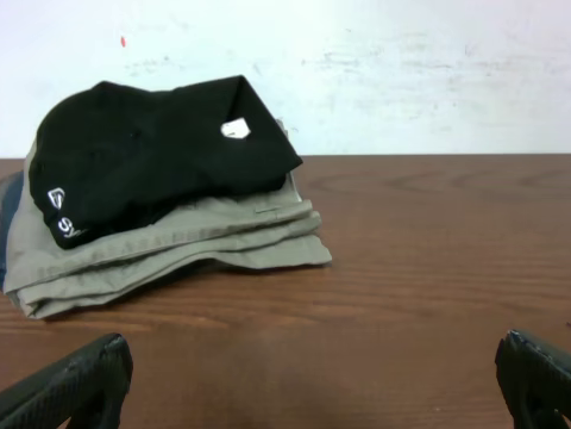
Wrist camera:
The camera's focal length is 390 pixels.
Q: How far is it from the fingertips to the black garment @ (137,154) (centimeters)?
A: It's 29.7 cm.
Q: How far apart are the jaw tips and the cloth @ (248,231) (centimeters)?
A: Distance is 26.9 cm.
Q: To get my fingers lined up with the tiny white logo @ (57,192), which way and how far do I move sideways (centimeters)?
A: Approximately 20.9 cm left.
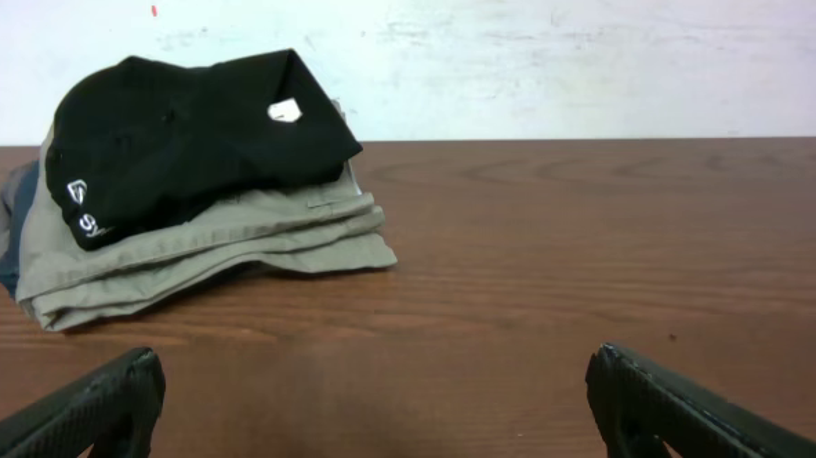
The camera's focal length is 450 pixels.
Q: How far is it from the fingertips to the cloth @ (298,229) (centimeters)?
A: It's 26.9 cm.
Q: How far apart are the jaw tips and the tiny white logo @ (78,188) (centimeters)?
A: Distance is 30.4 cm.
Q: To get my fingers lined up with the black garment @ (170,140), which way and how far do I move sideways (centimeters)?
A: Approximately 15.5 cm left.
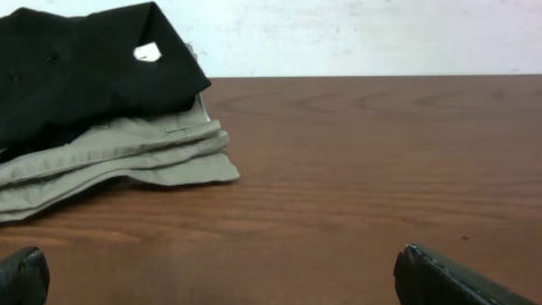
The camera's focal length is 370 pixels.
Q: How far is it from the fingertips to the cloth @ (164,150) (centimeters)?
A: It's 27.0 cm.
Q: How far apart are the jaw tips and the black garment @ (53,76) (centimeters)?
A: Distance is 29.8 cm.
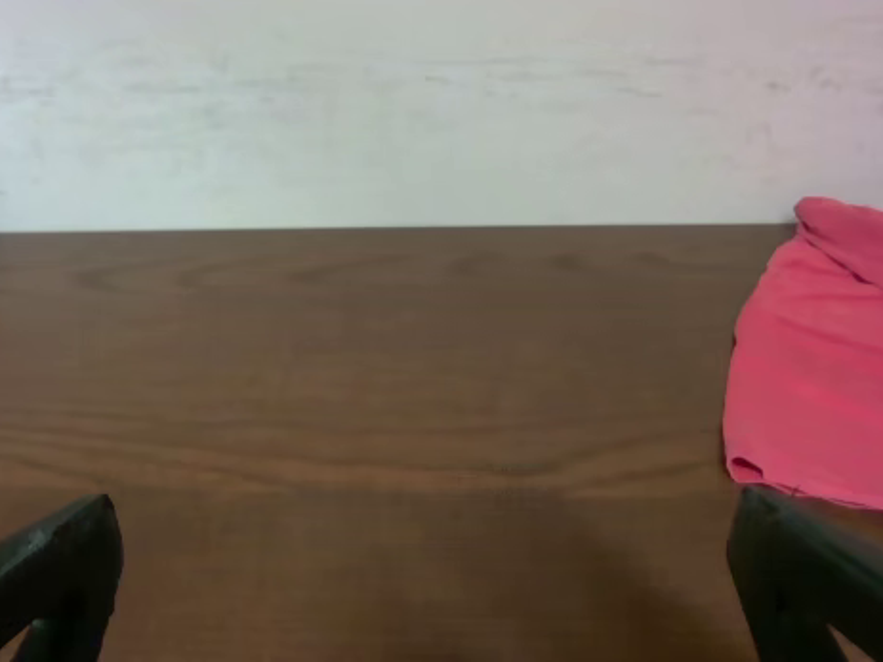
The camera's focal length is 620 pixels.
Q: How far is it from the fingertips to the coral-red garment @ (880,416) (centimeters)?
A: It's 35.2 cm.
